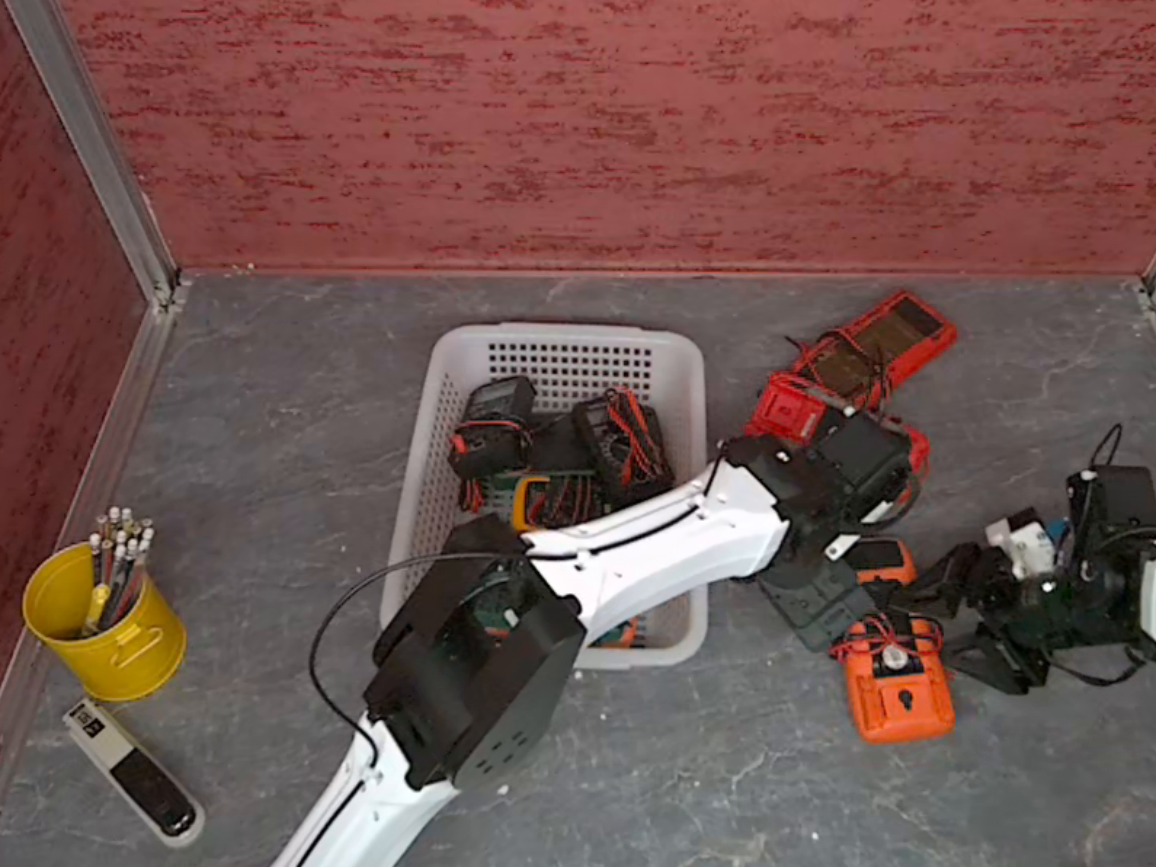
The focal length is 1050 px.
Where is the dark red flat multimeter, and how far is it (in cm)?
(880, 346), 112.8 cm
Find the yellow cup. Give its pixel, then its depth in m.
(133, 658), 0.858 m
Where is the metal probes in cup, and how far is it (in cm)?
(121, 540), 80.9 cm
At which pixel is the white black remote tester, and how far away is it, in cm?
(115, 755), 83.1 cm
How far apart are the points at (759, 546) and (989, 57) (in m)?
0.636
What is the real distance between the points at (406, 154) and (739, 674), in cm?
63.8
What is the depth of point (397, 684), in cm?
58.6
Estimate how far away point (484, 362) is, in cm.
105.5
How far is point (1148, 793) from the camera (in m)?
0.867
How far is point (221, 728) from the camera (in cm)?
89.8
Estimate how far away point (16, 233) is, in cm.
97.9
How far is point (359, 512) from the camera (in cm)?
104.0
